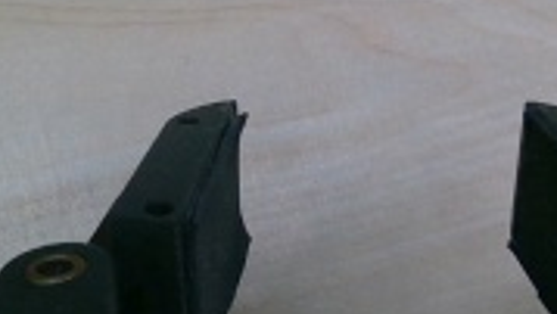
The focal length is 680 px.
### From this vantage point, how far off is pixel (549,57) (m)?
0.149 meters from the camera.

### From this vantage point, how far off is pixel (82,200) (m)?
0.126 meters from the camera.

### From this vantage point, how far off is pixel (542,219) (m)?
0.095 meters from the camera.

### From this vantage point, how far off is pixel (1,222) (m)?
0.124 meters from the camera.

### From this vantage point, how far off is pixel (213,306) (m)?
0.086 meters from the camera.

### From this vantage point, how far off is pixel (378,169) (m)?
0.133 meters from the camera.

